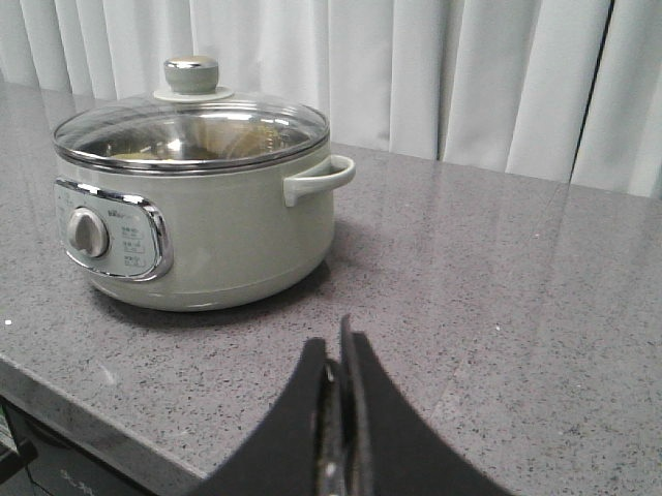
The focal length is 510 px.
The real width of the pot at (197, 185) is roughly 9.7in.
